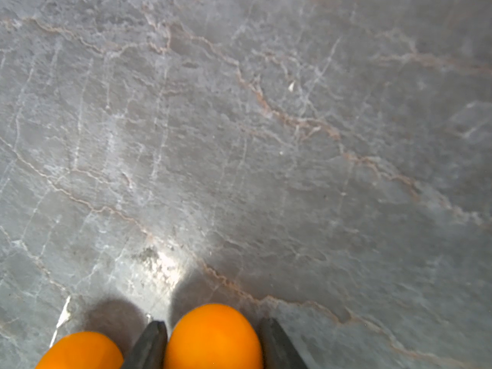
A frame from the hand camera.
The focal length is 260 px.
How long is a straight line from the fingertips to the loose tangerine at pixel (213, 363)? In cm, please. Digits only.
2.1
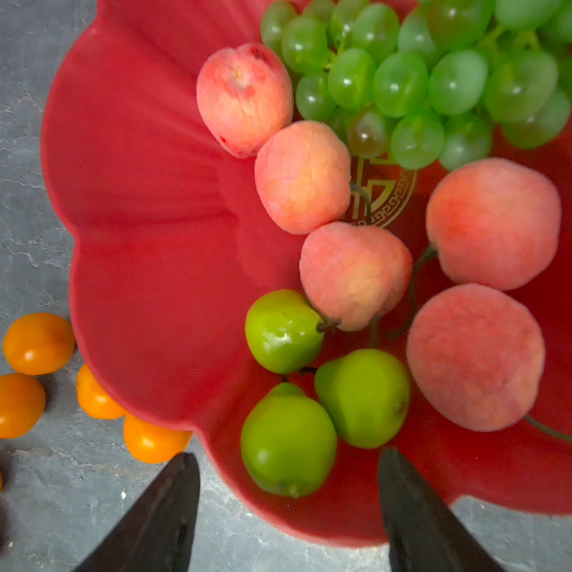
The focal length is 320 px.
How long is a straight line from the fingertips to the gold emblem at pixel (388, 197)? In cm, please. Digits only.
11.0
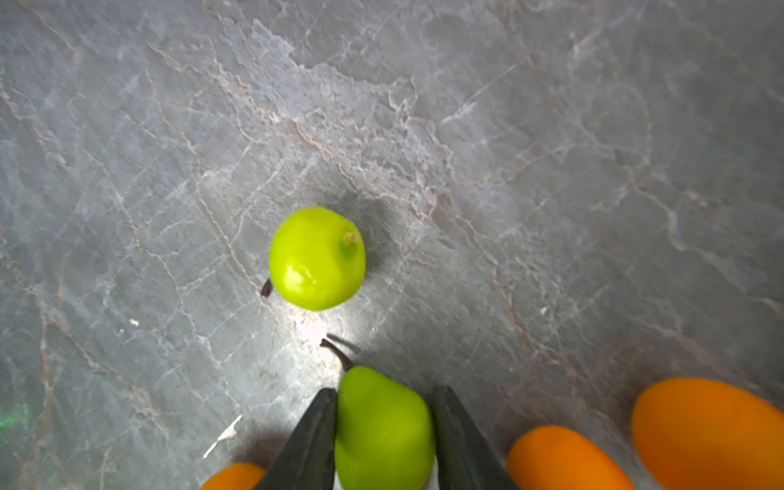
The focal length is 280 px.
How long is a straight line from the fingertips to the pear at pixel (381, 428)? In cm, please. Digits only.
2.0
